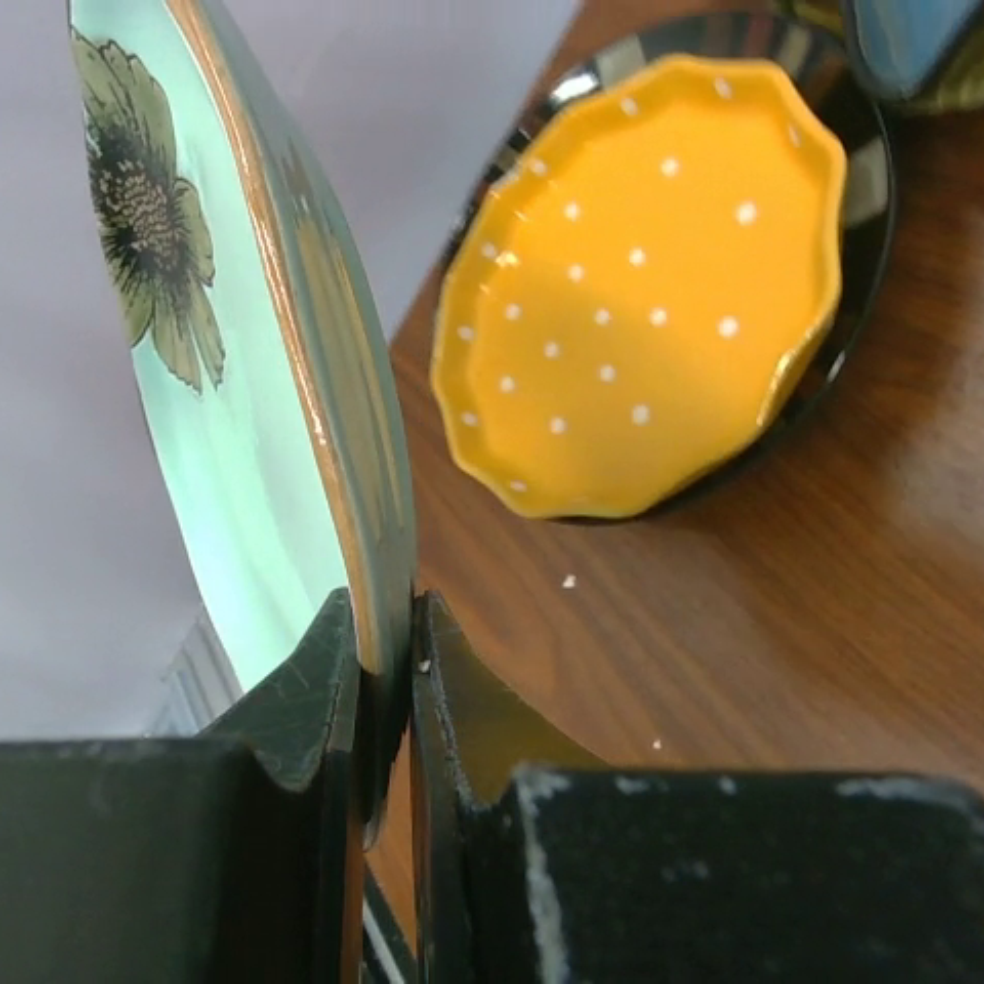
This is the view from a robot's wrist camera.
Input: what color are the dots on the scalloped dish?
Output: white
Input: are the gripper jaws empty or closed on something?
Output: They are closed on the rim of a plate.
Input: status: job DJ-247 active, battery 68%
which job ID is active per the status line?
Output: DJ-247
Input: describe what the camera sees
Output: A gripper holds a pale green plate with a flower design on edge, beside a yellow polka-dot dish sitting on a dark glossy plate on a wood-grain surface.
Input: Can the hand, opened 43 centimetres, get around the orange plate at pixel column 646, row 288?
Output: Yes
